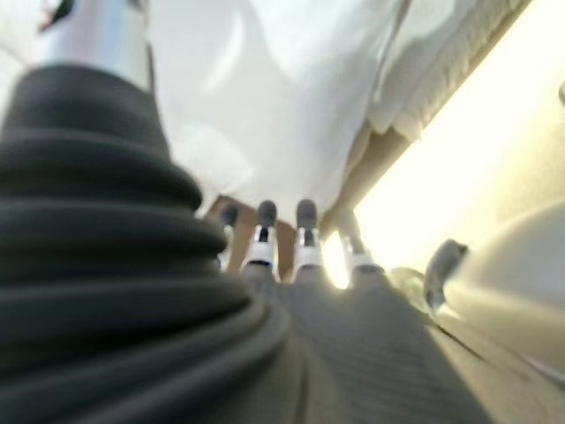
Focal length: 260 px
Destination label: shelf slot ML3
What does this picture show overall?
It is a blurry close-up from a gripper's camera, with a black ribbed part on the left, dark-tipped fingers in the middle, and pale, brightly lit surfaces around them.
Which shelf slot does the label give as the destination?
The label gives shelf slot ML3.
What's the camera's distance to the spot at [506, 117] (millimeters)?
That's 411 millimeters.
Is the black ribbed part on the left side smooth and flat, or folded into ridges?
It is folded into rounded ridges, like a bellows.
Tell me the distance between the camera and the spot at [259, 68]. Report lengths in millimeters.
Approximately 229 millimeters.
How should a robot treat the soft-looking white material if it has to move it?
It should pinch a loose edge gently and lift slowly so the material doesn't snag or tear.
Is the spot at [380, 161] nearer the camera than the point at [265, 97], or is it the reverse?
The point at [265, 97] is closest.
